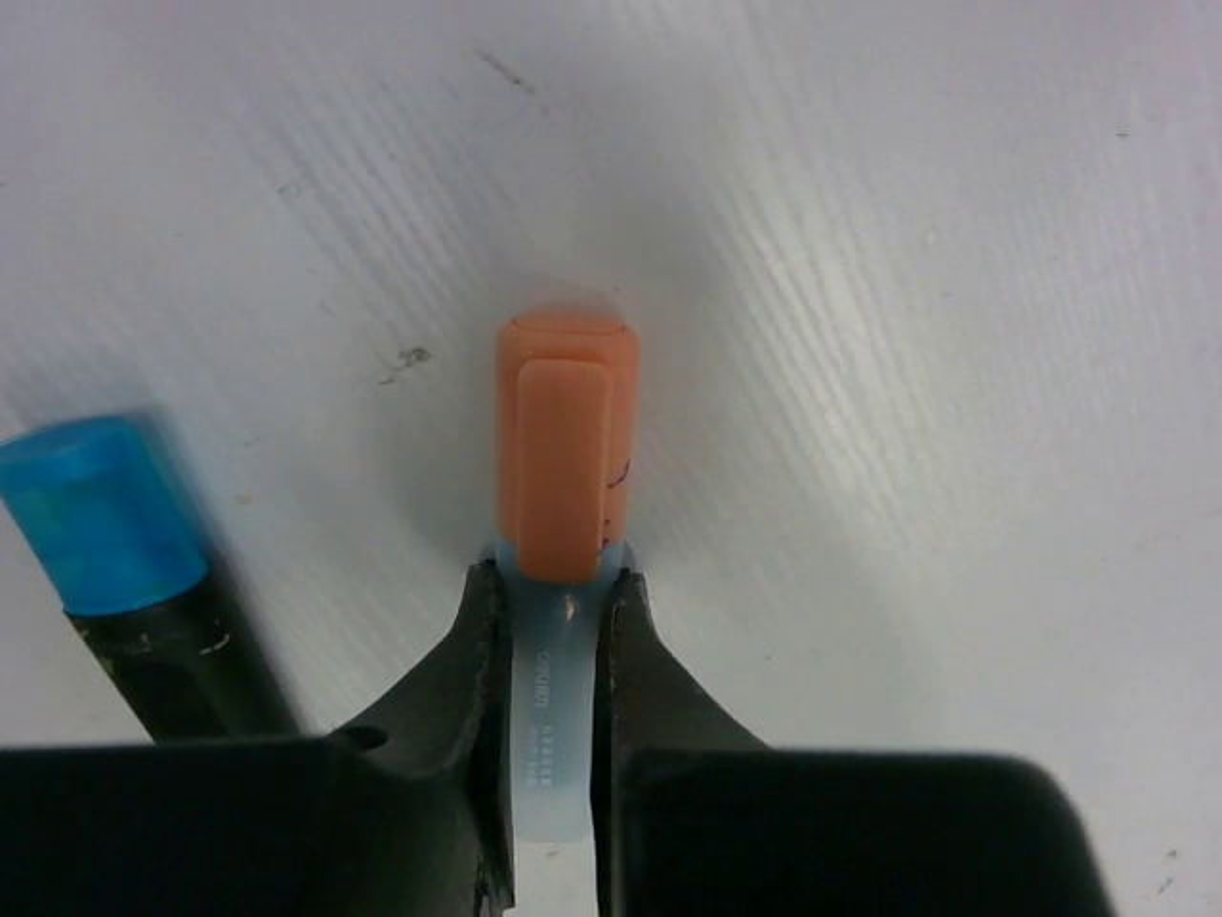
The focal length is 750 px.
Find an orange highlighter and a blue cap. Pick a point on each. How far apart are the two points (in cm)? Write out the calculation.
Orange highlighter: at (566, 358), depth: about 11.5 cm
Blue cap: at (111, 539), depth: about 12.9 cm
Gap in the image plane: about 8.6 cm
Depth gap = 12.9 - 11.5 = 1.4 cm
Total distance = sqrt(gap in the image plane^2 + depth gap^2) = sqrt(8.6^2 + 1.4^2) = 8.7 cm
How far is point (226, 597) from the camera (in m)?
0.14
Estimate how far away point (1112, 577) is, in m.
0.15
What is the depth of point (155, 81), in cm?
11.2
